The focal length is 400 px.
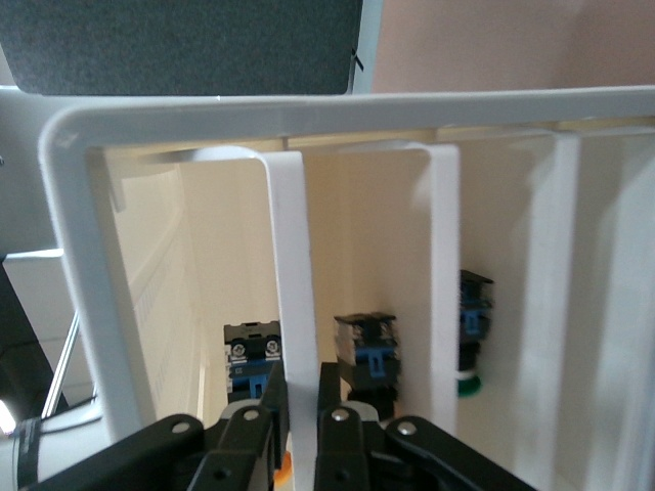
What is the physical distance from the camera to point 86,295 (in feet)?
0.43

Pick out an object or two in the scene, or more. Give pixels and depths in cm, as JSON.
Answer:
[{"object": "drawer lip", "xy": [291, 276], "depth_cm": 13.6}, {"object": "button", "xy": [250, 359], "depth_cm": 21.6}]

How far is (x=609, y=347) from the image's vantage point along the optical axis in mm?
243

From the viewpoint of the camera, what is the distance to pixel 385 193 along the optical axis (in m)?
0.21

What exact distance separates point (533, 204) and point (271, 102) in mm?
141

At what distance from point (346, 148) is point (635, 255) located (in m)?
0.18

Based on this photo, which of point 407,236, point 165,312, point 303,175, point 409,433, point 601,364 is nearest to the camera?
point 409,433

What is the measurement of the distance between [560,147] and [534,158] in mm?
15

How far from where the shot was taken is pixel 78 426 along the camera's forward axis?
1.671 feet

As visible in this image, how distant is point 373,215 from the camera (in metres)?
0.23

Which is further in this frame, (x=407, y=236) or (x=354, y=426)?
(x=407, y=236)

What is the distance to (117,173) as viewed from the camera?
14.9 cm

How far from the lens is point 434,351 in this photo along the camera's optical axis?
0.577 ft

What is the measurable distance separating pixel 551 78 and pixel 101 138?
307 mm

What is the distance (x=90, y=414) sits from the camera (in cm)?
52.2

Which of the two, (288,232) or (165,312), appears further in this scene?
(165,312)

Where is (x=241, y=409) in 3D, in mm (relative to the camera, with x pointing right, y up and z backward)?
(-28, -50, -123)

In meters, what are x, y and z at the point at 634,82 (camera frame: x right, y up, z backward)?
(0.183, 0.101, -0.237)
